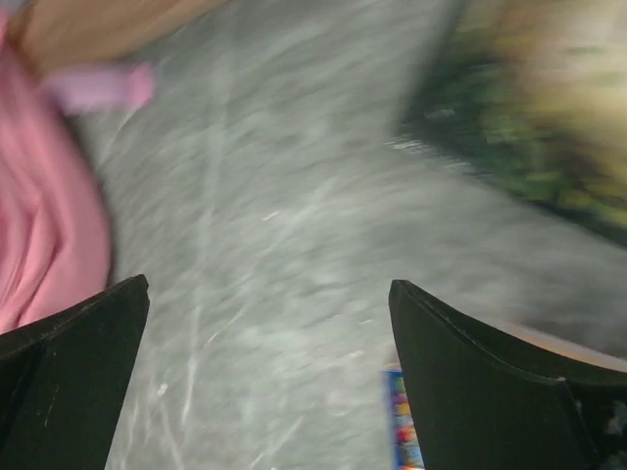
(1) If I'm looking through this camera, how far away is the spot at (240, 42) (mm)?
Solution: 259
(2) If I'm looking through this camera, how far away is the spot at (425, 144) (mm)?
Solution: 215
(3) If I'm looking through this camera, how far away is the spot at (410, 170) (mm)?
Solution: 231
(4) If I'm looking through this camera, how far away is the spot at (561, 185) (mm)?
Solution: 193
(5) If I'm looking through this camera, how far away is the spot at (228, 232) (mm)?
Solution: 282
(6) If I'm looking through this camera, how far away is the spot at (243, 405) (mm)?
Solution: 296
